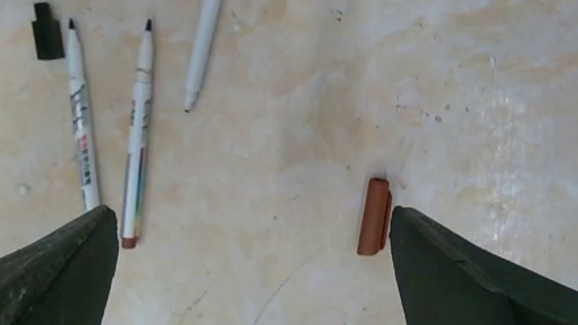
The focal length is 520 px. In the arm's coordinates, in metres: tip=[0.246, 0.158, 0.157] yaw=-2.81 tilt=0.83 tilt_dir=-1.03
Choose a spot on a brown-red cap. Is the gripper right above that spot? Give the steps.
Brown-red cap: pixel (372, 216)
Going straight down, the gripper lands at: (316, 163)
Error right in the picture ≈ 0.032 m
Error up in the picture ≈ -0.027 m
Picture right, in the arm's axes = (cos(yaw), sin(yaw)) = (cos(-2.81), sin(-2.81)) = (-0.946, -0.326)
Picture up, in the arm's axes = (-sin(yaw), cos(yaw)) = (0.326, -0.946)
Move = error right · picture right + error up · picture up = 0.032 · (-0.946, -0.326) + (-0.027) · (0.326, -0.946) = (-0.039, 0.015) m
Target = tip + move = (0.246, 0.158) + (-0.039, 0.015) = (0.207, 0.173) m
Distance to move = √((-0.039)² + 0.015²) = 0.042 m
Lined up (within 0.02 m)? 0.042 ≥ 0.02, so no
